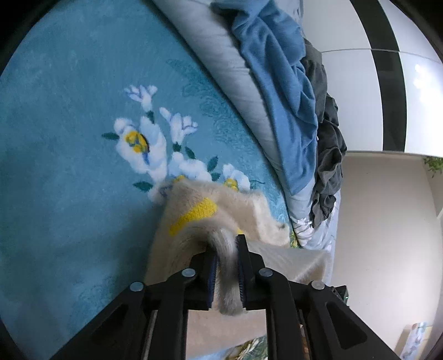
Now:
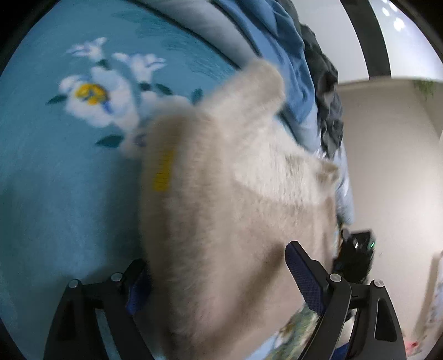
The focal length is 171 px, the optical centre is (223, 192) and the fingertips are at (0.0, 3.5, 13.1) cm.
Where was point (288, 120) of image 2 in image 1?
[284, 190]
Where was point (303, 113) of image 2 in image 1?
[297, 188]
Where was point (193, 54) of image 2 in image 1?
[221, 122]
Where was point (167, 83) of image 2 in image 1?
[193, 147]
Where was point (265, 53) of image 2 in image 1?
[280, 132]
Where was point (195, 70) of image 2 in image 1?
[218, 138]
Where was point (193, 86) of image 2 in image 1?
[212, 153]
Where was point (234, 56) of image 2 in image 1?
[254, 129]
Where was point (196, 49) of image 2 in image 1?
[225, 117]
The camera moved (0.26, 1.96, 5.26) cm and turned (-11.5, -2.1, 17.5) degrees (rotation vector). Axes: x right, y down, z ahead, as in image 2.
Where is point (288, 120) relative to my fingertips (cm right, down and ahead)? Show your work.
Match in image 1: (284, 190)
Lens distortion: too large to triangulate
Depth by eye ≈ 27.6 cm
Right of the camera ≈ 11.9 cm
Down from the camera ≈ -13.3 cm
Offset = (right, down, depth) - fingertips = (11.9, -13.3, 27.6) - (0.0, 3.5, 13.1) = (11.9, -16.8, 14.5) cm
Between the fingers? no
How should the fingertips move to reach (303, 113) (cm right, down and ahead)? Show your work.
Match in image 1: (297, 188)
Lens distortion: too large to triangulate
Depth by eye ≈ 26.3 cm
Right of the camera ≈ 14.4 cm
Down from the camera ≈ -14.4 cm
Offset = (right, down, depth) - fingertips = (14.4, -14.4, 26.3) - (0.0, 3.5, 13.1) = (14.4, -17.9, 13.2) cm
Between the fingers? no
